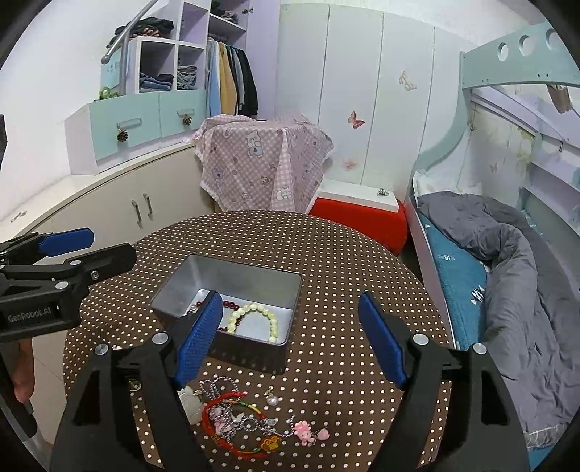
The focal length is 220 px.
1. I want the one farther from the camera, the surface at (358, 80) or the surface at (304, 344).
surface at (358, 80)
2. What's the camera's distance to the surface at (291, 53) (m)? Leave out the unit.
1.24
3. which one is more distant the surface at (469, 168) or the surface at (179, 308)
surface at (469, 168)
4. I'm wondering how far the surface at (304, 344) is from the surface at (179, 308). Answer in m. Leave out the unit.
0.16
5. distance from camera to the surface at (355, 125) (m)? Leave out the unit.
1.43
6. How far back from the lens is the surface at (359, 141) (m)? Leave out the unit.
1.48
